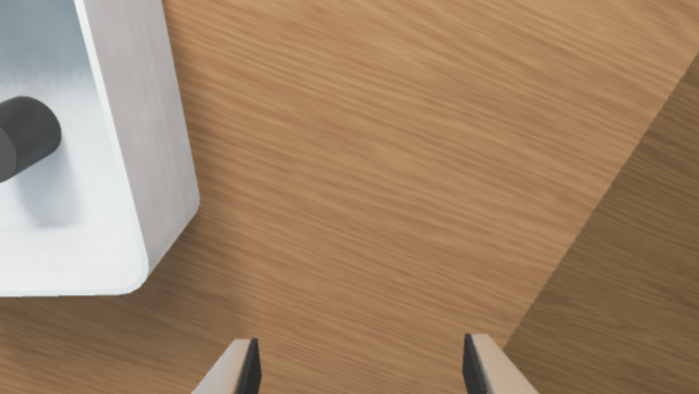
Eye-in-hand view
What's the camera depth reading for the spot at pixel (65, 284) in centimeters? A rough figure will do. Maybe 32 cm.
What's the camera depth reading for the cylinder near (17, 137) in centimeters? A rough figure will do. Maybe 33 cm.
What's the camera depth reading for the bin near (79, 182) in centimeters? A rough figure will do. Maybe 39 cm.
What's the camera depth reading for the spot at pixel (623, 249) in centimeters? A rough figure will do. Maybe 142 cm.
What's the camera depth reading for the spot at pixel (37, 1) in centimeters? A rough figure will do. Maybe 34 cm.
